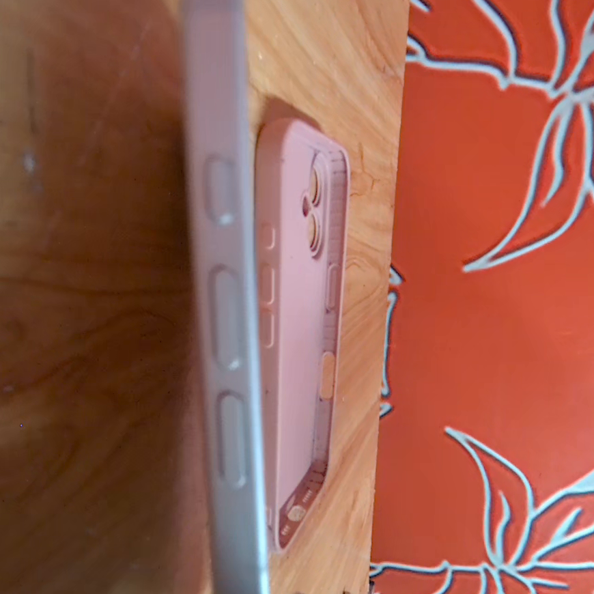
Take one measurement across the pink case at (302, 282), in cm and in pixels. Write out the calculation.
Real size ≈ 15.0 cm
Edge pixels: (302, 121), (302, 524)
Apparent size = 524 - 121 = 403 px
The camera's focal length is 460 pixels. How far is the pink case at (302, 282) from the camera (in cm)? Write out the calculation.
Depth = focal length · real size / apparent size = 460 · 15.0 / 403 = 17.1 cm
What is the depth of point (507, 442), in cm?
48.4
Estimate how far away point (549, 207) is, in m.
0.425
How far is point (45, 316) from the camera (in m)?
0.078
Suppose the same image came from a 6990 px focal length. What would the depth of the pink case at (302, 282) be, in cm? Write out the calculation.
Depth = focal length · real size / apparent size = 6990 · 15.0 / 403 = 260.2 cm
